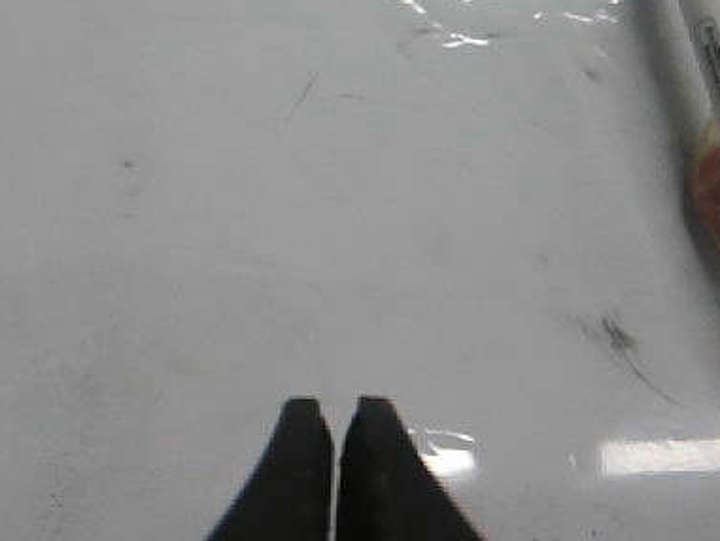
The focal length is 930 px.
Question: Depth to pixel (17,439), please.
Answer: About 25.2 centimetres.

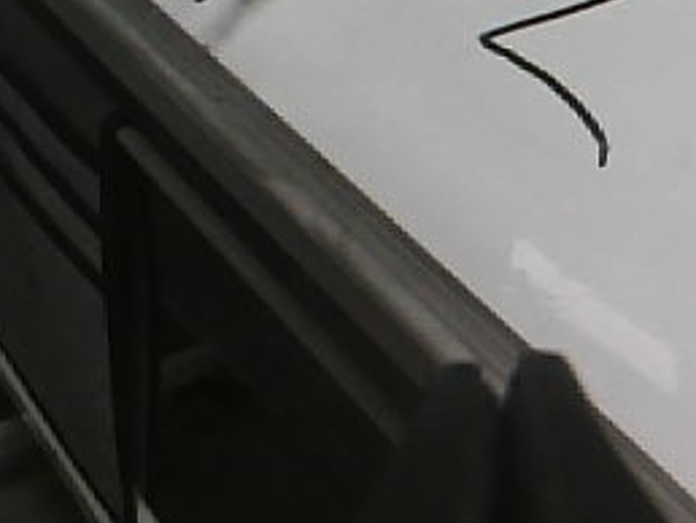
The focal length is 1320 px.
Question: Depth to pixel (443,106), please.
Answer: About 37.7 centimetres.

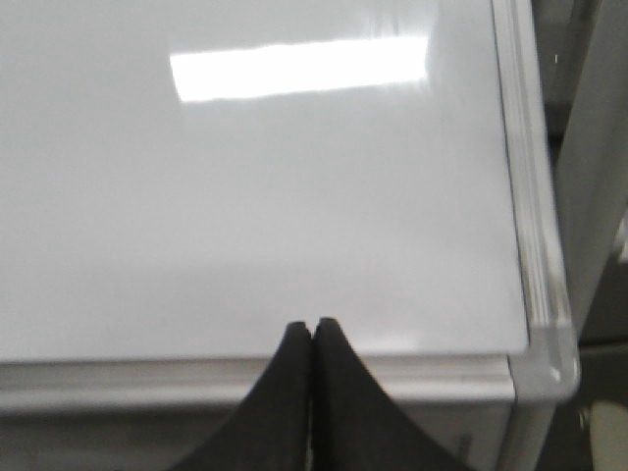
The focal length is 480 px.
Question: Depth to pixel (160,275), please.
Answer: About 21.0 centimetres.

